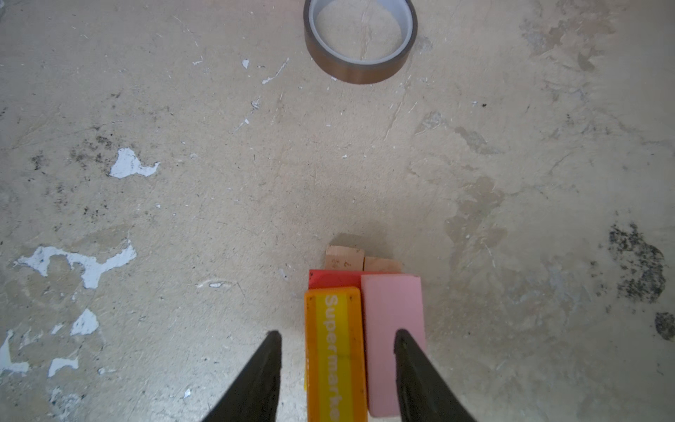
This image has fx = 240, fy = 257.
i need to know: does the brown tape roll at [359, 39] go farther from the camera or closer to the camera when it's moved to the red block at [329, 280]?
closer
So in this frame, is the gripper off to the right or the left of the pale pink block at [392, 321]?
left
Should the robot shift its gripper right or left to close the space between the gripper and the brown tape roll at [359, 39]?
right
As the frame is displayed, does the brown tape roll at [359, 39] sit down or up from the red block at [329, 280]?
up
quick one: in the image, would the pale pink block at [392, 321] go down or up to get to the brown tape roll at [359, 39]?
up
